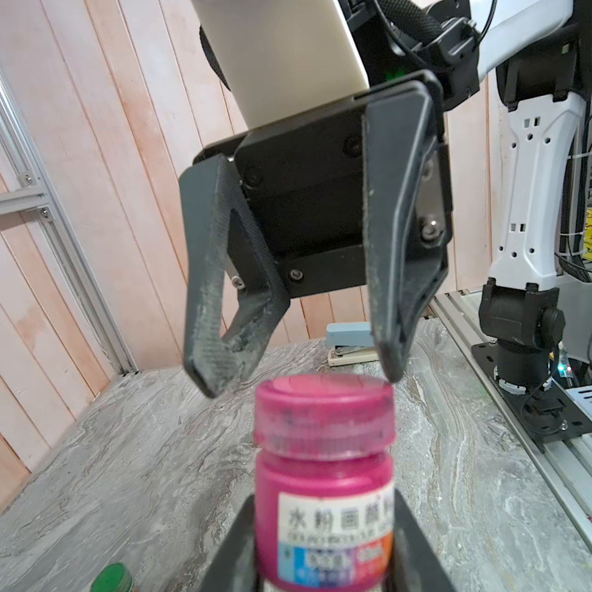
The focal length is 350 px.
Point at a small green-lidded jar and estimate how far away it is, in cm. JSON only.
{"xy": [113, 584], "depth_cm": 33.3}
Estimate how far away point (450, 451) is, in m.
0.421
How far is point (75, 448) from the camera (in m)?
0.583
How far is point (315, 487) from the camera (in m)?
0.068
